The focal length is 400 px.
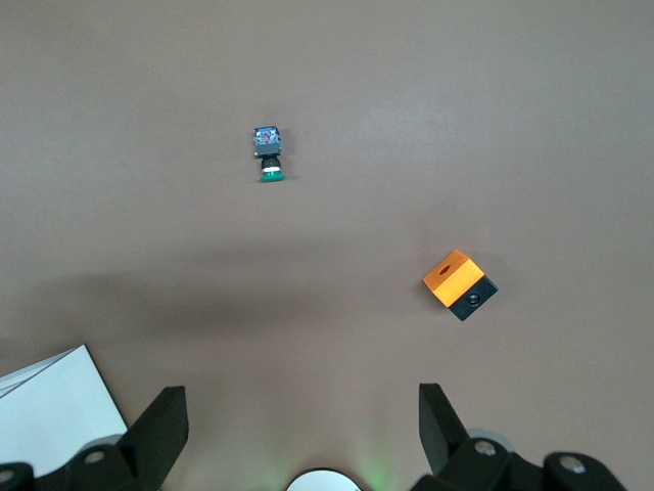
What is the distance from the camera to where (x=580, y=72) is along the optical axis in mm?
579

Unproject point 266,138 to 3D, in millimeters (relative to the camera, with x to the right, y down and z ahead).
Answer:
(-94, -161, 586)

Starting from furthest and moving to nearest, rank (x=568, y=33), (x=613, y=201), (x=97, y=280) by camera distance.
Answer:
(x=97, y=280) > (x=613, y=201) > (x=568, y=33)

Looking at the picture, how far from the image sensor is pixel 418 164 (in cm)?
61.2

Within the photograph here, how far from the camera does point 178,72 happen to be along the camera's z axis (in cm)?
59.7

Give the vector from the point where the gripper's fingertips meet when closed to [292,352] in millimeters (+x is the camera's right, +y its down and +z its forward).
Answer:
(-52, 120, 513)

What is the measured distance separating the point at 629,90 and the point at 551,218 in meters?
0.213

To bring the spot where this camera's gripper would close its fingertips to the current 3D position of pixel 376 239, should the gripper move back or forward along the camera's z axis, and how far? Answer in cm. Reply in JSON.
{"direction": "forward", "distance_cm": 47.2}

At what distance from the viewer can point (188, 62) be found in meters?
0.594

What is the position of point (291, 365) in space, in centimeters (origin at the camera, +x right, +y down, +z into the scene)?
(-6.5, 20.4, 68.1)

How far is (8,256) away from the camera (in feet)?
2.159

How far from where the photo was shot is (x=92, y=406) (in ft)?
2.110

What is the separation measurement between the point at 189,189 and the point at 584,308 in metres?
0.671

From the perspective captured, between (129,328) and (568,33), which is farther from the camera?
(129,328)

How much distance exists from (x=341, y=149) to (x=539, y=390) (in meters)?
0.527

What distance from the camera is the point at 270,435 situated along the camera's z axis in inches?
27.87

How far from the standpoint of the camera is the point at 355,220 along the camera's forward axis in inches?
24.85

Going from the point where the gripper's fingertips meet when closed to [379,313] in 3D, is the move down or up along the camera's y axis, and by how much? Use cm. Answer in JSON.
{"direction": "down", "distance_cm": 5.1}

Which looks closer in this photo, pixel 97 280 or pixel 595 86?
pixel 595 86

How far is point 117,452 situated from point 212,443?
0.694 meters

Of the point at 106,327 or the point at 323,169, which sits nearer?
the point at 323,169

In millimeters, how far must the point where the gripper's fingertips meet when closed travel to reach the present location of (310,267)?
485

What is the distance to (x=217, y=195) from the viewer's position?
0.630 metres

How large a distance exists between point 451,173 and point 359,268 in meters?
0.207

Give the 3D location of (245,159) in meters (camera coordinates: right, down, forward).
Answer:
(-0.131, -0.138, 0.618)

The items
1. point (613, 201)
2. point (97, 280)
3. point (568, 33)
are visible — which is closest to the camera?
point (568, 33)

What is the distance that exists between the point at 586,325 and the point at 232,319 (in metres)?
0.591
